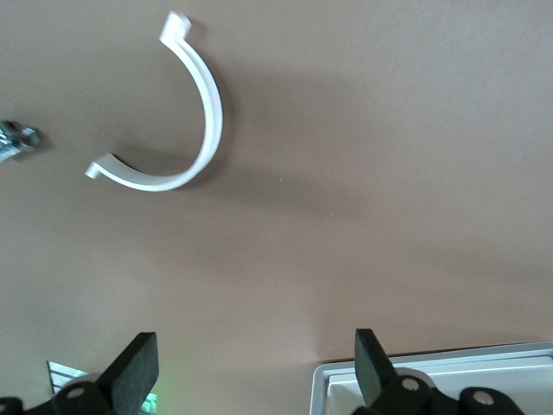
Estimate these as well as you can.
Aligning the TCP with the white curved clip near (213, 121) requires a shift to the left.
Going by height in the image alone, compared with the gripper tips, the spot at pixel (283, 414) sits lower.
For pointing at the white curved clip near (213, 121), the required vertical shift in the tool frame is up.
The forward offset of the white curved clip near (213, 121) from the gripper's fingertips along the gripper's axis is 15 centimetres.
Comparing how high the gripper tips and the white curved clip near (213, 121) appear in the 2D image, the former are lower.
